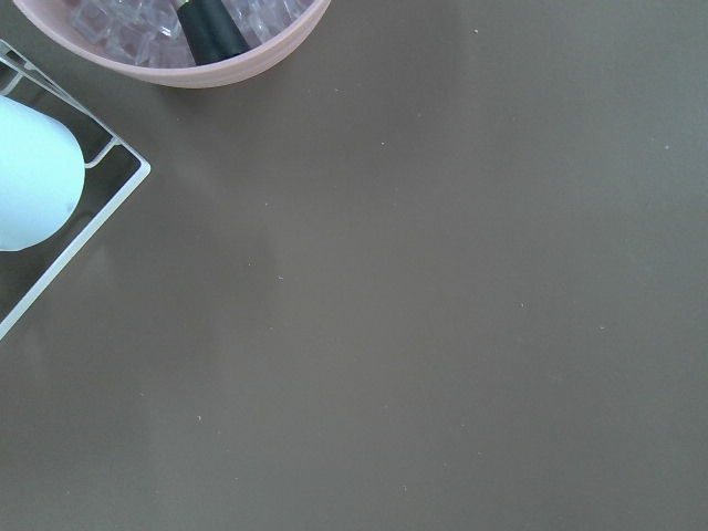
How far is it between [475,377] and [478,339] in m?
0.027

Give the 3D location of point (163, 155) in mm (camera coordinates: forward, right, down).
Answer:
(347, -129, -76)

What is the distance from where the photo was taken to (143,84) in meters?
0.346

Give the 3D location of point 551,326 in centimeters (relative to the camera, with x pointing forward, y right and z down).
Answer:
(35.7, 13.7, 4.1)

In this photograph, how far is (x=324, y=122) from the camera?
1.153 ft

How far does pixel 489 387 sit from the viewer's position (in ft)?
1.166

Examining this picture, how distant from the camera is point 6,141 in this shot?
228mm

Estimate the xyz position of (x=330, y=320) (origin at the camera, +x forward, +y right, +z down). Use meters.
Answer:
(0.351, -0.017, 0.035)

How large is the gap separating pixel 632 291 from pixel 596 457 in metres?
0.118

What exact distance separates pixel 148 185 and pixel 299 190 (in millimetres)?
101

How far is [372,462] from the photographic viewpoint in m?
0.352

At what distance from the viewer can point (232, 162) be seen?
349 mm

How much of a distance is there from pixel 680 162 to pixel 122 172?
38.4 centimetres

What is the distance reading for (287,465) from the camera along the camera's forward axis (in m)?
0.350

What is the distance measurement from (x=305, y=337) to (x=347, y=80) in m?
0.179

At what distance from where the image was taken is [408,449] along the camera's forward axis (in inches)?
13.89

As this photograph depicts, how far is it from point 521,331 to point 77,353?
0.302 metres

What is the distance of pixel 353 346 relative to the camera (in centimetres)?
35.2
